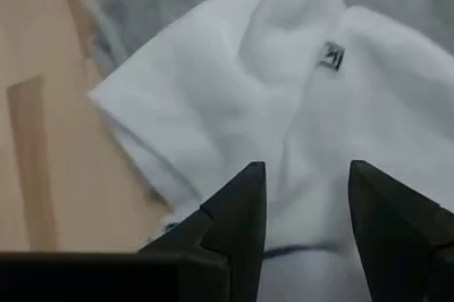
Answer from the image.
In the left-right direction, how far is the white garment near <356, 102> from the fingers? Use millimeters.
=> 19mm to the right.
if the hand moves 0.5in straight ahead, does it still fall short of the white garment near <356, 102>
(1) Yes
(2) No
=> 1
